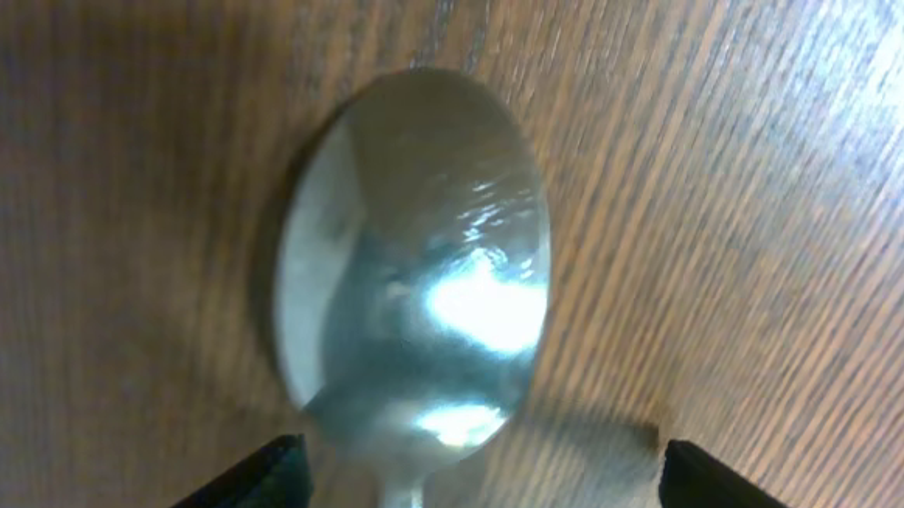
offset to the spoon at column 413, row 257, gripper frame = 11 millimetres left / 40 millimetres up / 4 millimetres forward
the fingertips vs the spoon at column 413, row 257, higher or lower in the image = lower
